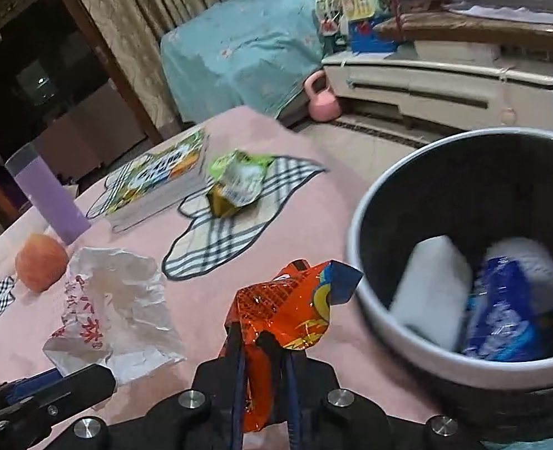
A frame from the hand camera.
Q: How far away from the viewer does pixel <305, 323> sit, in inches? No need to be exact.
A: 4 inches
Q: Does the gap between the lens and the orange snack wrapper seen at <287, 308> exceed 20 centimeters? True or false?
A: False
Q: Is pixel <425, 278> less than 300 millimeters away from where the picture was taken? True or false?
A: True
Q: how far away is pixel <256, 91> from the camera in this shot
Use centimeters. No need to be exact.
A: 156 centimeters
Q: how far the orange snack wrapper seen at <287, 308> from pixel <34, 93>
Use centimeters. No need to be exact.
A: 403 centimeters
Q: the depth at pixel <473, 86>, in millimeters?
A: 868 millimeters
